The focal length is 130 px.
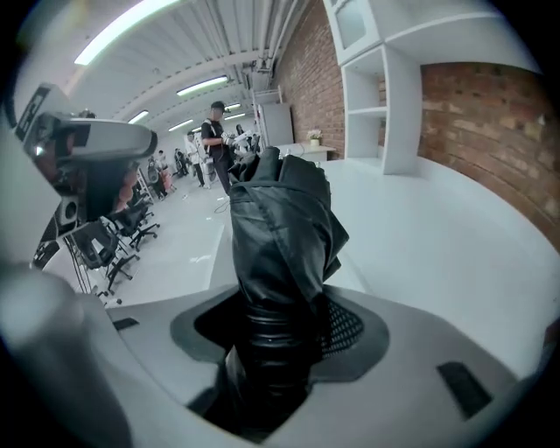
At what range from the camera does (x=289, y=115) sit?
205.6 cm

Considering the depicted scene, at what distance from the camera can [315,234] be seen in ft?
0.295

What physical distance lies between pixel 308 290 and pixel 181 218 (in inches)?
106.64

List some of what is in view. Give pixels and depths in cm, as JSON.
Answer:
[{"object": "folded canopy", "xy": [282, 218], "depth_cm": 8.3}]

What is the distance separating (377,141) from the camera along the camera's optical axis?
1.937 ft

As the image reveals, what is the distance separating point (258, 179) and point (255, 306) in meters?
0.090

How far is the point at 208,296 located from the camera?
75 millimetres

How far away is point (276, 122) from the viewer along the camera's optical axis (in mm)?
2090

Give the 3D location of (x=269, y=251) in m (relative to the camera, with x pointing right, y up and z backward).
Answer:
(-0.007, -0.019, -0.081)

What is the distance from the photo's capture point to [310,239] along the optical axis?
0.087 m

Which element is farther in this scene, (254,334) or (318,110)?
(318,110)

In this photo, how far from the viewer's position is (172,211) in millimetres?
2402

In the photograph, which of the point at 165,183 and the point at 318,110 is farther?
the point at 165,183

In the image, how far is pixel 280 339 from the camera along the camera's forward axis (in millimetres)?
76

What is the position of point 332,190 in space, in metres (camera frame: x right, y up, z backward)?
(0.157, 0.091, -0.372)

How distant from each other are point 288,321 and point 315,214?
7.8 centimetres

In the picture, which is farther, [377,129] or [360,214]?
[377,129]

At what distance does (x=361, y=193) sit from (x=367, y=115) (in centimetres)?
51.2
